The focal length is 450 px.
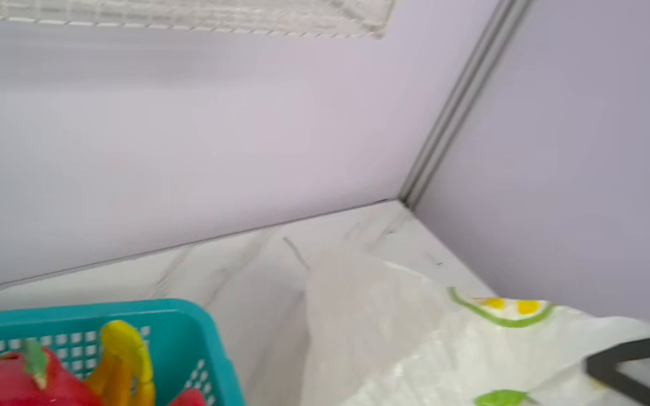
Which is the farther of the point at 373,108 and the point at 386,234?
the point at 386,234

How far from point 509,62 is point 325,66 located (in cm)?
32.3

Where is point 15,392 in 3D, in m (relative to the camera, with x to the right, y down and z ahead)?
(-0.185, 0.105, 0.237)

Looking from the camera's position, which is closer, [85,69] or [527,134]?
[85,69]

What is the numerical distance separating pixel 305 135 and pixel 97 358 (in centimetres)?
38.3

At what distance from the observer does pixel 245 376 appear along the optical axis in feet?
1.48

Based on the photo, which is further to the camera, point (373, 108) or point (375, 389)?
point (373, 108)

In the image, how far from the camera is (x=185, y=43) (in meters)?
0.45

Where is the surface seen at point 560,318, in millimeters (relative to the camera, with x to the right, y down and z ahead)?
(138, 66, 283)

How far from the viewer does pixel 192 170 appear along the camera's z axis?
20.95 inches

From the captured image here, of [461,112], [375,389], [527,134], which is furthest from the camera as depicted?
[461,112]

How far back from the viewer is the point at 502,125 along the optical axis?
76.7cm

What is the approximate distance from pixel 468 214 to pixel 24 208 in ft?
2.22

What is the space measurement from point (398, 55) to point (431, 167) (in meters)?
0.25

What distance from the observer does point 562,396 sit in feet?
0.94

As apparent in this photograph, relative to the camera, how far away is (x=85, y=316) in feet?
1.05

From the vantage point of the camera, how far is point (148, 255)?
0.54 meters

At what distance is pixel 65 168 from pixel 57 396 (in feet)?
0.80

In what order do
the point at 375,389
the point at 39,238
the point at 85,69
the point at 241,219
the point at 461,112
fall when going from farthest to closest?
the point at 461,112, the point at 241,219, the point at 39,238, the point at 85,69, the point at 375,389

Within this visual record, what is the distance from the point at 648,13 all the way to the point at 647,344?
0.49 m

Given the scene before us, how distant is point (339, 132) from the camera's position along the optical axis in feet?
2.19

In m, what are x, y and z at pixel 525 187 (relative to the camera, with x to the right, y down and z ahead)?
(0.301, -0.016, 0.751)

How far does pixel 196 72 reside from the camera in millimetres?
468
